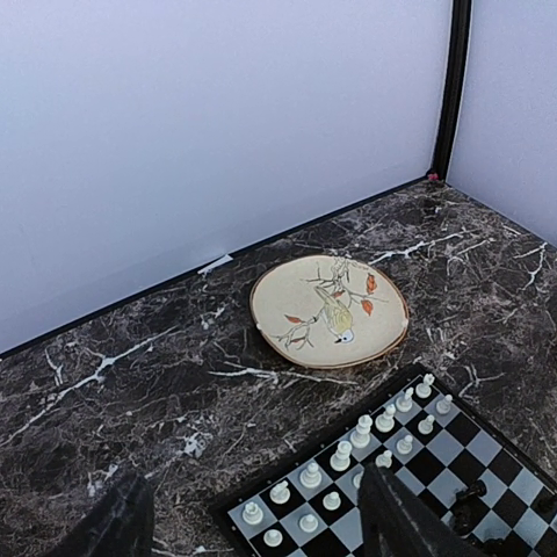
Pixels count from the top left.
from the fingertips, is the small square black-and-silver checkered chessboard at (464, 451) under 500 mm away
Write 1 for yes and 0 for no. 1
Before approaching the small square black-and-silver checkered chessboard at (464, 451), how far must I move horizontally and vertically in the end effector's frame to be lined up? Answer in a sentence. The gripper should go 214 mm to the right and 206 mm down.
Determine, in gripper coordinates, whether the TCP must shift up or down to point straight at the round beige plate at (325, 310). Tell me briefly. It's down in the gripper's frame.
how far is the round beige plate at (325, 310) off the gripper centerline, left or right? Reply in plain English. Roughly 95 mm to the right for the round beige plate.
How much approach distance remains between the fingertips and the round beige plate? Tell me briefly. 384 mm in the pointing direction.
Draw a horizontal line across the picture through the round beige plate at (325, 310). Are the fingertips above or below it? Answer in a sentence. The fingertips appear below the round beige plate at (325, 310) in the picture.
